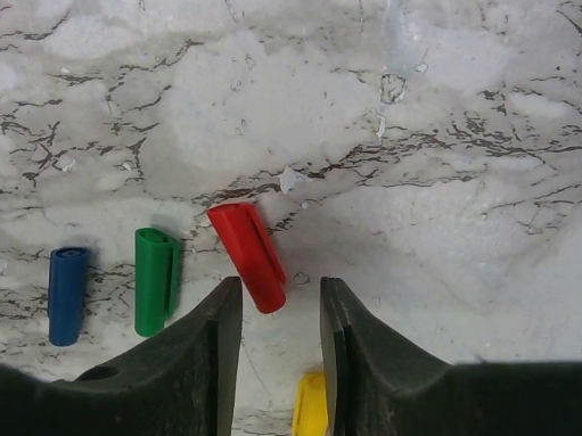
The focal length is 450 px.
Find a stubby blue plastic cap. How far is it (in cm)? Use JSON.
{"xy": [70, 261], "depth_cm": 15.8}
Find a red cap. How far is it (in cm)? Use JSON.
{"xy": [243, 233], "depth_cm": 14.8}
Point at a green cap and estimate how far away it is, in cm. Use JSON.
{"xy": [156, 249], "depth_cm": 15.3}
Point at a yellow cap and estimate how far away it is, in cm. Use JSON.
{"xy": [311, 404], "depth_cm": 17.3}
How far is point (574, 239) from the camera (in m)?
0.148
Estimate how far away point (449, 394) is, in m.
0.037
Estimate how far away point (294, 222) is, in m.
0.155
